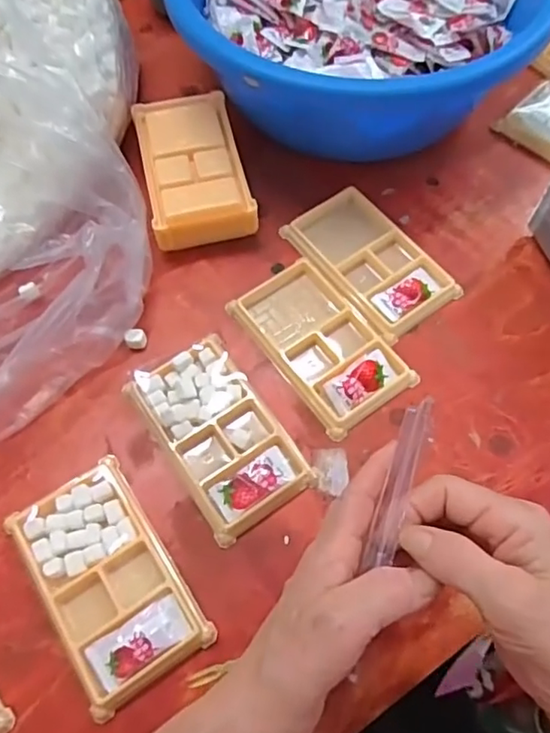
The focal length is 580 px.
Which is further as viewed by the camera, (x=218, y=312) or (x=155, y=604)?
(x=218, y=312)

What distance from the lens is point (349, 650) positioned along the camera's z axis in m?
0.246

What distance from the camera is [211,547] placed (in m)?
0.381

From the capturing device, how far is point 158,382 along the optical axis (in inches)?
16.59

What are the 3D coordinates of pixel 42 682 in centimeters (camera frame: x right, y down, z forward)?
(-13.9, 18.9, 34.5)

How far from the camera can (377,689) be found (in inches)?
13.42

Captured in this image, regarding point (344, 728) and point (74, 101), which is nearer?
point (344, 728)

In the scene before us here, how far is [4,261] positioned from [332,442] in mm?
292

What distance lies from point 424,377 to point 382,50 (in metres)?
0.287

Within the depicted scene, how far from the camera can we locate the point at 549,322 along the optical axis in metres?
0.450

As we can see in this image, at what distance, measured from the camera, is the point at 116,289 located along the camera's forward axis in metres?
0.451

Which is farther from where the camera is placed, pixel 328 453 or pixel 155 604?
pixel 328 453

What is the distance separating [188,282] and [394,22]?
29.4 centimetres

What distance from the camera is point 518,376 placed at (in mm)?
431

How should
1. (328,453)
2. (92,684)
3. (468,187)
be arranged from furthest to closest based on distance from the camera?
(468,187) > (328,453) > (92,684)

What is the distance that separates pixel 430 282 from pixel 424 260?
0.018 m

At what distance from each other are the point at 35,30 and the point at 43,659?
459 millimetres

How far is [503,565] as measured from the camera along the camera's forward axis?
25.2 centimetres

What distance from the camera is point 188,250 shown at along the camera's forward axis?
483 mm

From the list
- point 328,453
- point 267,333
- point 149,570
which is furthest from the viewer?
point 267,333

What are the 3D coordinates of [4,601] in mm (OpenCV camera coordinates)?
(-173, 150, 368)

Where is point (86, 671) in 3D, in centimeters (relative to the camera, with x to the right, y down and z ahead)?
(-11.0, 17.8, 33.7)

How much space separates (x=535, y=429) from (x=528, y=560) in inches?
7.15
